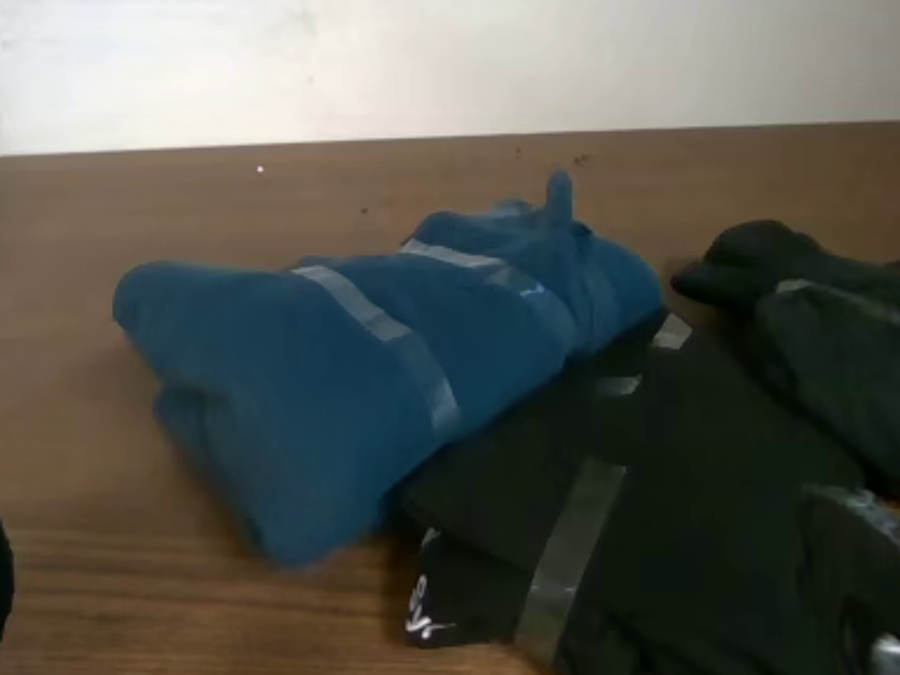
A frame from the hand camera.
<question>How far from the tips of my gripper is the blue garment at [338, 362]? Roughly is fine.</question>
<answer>17 cm.</answer>
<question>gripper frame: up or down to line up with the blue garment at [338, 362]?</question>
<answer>Down.</answer>
